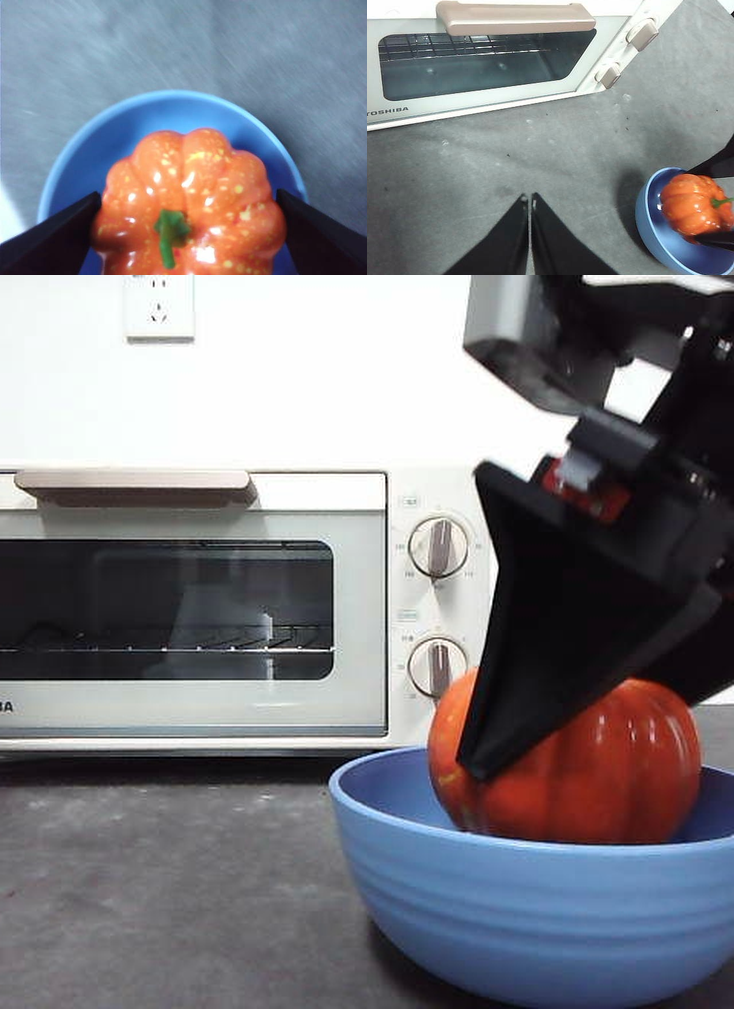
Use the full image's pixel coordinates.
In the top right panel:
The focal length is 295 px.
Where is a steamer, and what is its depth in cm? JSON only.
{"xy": [480, 53], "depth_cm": 41.6}
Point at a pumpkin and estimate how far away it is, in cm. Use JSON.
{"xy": [691, 204], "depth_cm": 33.2}
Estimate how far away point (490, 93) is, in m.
0.37
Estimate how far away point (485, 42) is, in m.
0.42
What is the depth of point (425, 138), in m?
0.36
